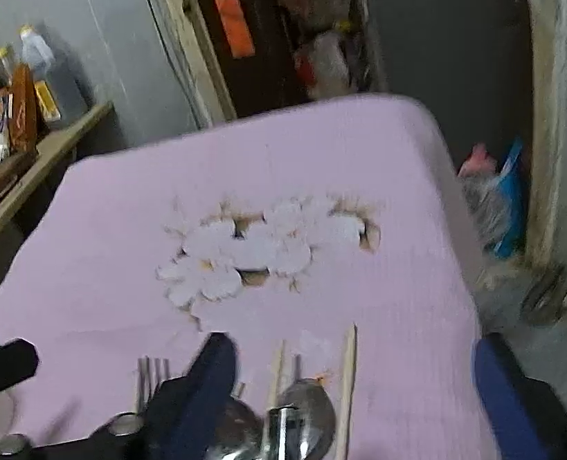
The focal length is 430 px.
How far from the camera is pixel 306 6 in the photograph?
1.748 metres

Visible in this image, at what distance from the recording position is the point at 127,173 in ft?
1.674

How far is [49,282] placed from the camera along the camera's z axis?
39.6cm

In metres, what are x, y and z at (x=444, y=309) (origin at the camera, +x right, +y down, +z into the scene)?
(0.096, 0.048, 0.239)

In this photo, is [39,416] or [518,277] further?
[518,277]

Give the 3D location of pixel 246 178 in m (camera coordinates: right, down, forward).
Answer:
(-0.038, -0.051, 0.423)

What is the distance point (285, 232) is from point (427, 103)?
97.9 cm

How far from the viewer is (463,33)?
996 millimetres

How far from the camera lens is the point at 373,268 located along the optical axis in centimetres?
28.0

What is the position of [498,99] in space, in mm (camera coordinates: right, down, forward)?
(629, -394, 1108)

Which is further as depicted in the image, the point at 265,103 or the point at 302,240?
the point at 265,103

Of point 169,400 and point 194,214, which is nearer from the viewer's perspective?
point 169,400

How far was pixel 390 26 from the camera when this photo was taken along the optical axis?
101.6 cm

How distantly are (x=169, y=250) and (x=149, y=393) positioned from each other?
0.149 meters

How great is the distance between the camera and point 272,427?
19.6cm

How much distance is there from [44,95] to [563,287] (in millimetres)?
1335

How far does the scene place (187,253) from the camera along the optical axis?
0.361 meters

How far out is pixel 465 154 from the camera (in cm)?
124.1

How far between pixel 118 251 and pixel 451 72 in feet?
3.394

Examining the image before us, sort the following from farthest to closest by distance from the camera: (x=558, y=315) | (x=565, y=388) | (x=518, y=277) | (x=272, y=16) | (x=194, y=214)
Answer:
(x=272, y=16), (x=518, y=277), (x=558, y=315), (x=565, y=388), (x=194, y=214)

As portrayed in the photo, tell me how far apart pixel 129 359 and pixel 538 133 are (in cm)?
92.1

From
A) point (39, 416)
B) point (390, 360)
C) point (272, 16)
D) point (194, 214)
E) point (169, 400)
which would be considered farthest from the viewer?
point (272, 16)

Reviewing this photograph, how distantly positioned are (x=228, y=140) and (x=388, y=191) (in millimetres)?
223
